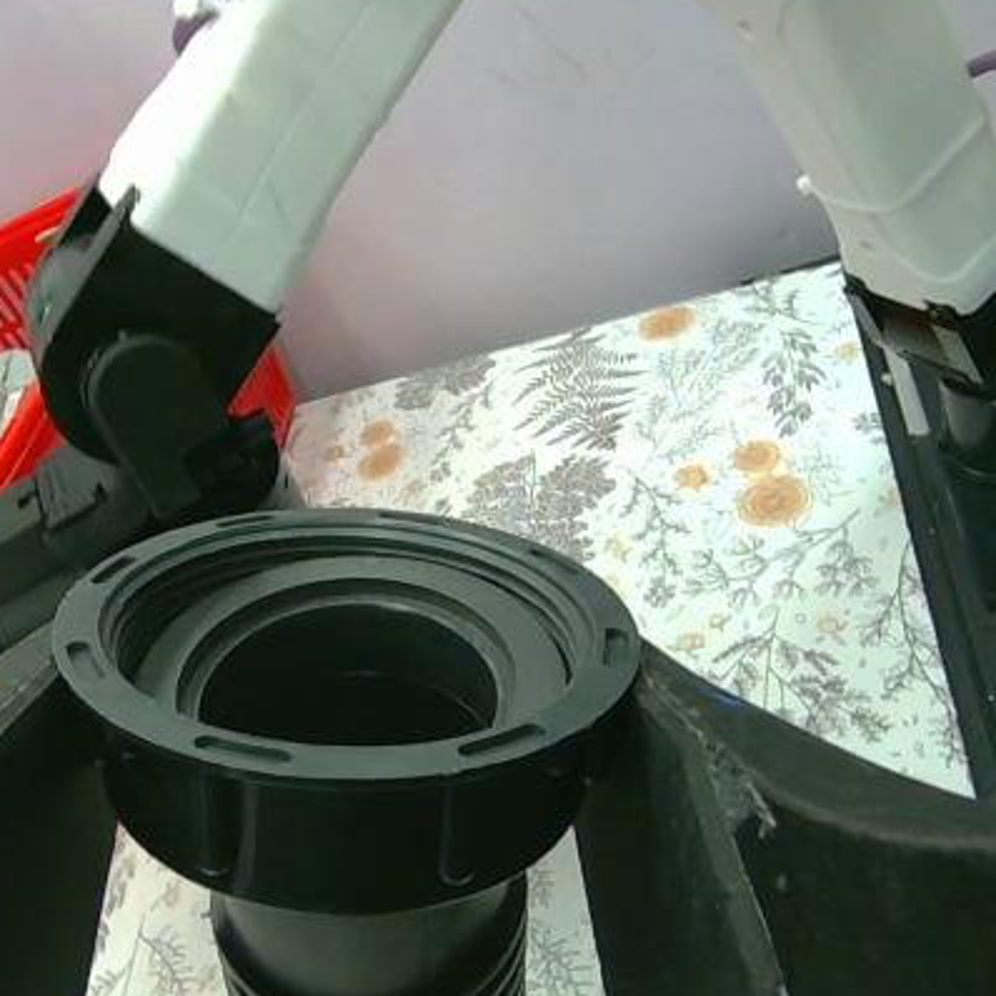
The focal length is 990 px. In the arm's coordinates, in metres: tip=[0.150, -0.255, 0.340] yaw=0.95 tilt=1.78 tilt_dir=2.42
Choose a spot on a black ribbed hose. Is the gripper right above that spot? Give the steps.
Black ribbed hose: at (344, 639)
Spot straight below the gripper: (346, 615)
Error right in the image ~ 0.002 m
Error up in the image ~ -0.012 m
Image right, in the arm's axes = (cos(yaw), sin(yaw)) = (cos(0.95), sin(0.95)) = (0.582, 0.813)
Image up, in the arm's axes = (-sin(yaw), cos(yaw)) = (-0.813, 0.582)
Move = error right * image right + error up * image up = 0.002 * (0.582, 0.813) + (-0.012) * (-0.813, 0.582) = (0.011, -0.005) m
Target = tip + move = (0.150, -0.255) + (0.011, -0.005) = (0.161, -0.260) m
Distance to move = sqrt(0.011**2 + (-0.005)**2) = 0.012 m
Lined up (within 0.02 m)? 0.012 < 0.02, so yes
